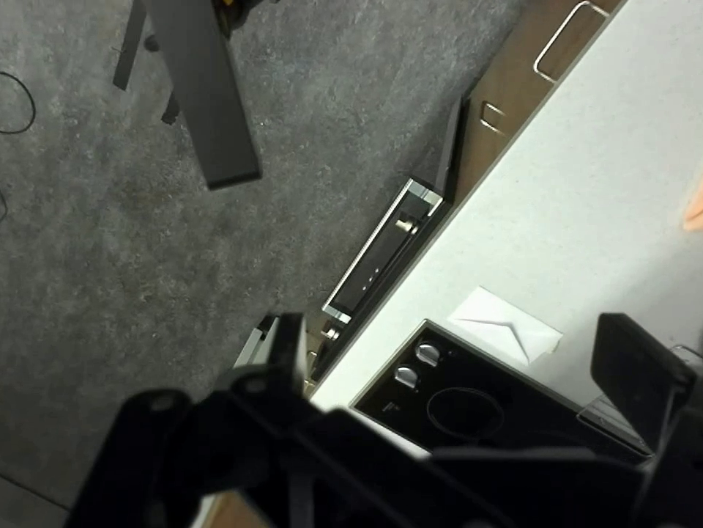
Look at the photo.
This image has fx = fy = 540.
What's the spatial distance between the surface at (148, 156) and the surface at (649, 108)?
Looks like 1815 mm.
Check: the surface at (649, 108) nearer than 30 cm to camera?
No
